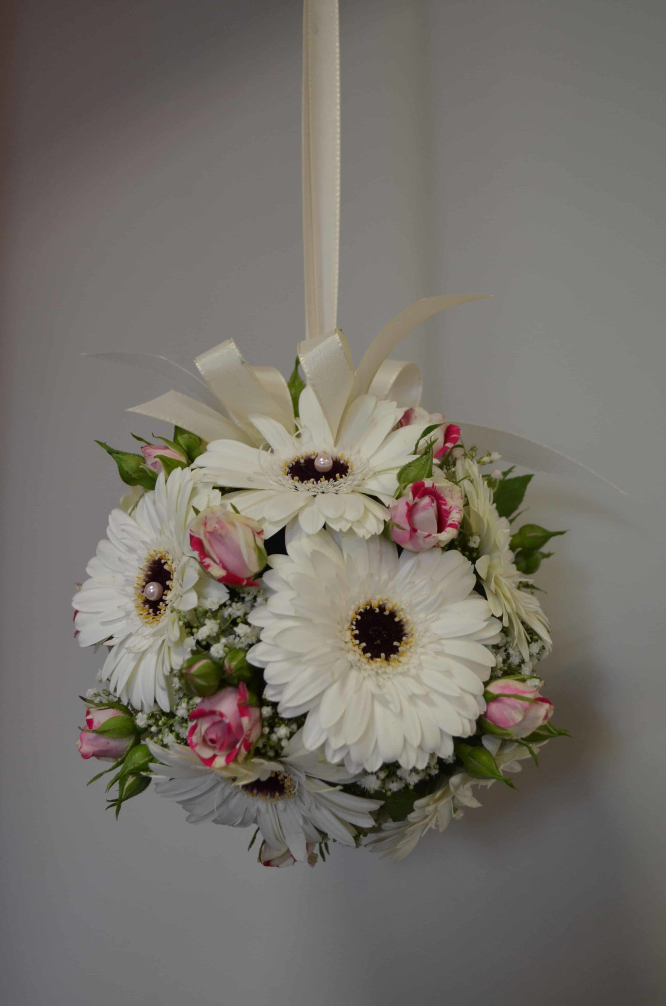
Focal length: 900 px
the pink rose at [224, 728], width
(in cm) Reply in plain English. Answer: The span of the pink rose at [224, 728] from edge to edge is 3.1 cm.
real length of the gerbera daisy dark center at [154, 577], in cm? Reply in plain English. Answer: The maximum extent of the gerbera daisy dark center at [154, 577] is roughly 2.8 cm.
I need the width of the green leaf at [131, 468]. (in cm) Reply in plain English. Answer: From the image, the width of the green leaf at [131, 468] is estimated at 1.4 cm.
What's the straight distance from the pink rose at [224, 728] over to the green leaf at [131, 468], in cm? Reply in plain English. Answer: Taking depth into account, the pink rose at [224, 728] and the green leaf at [131, 468] are 13.5 cm apart.
